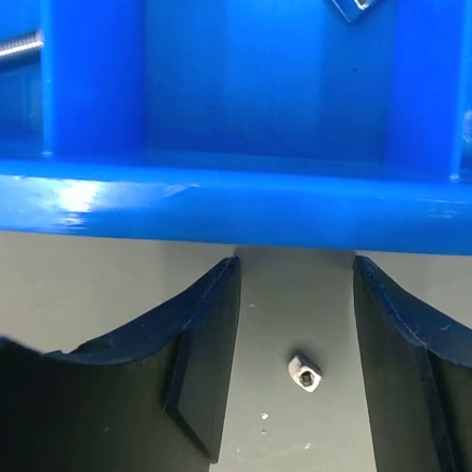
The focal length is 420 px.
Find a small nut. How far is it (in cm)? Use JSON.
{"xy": [304, 371], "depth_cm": 15.8}
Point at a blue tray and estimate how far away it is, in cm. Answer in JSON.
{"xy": [458, 120], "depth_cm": 9.4}
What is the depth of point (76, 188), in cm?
8.3
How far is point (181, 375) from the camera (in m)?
0.08
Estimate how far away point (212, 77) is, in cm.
13.6
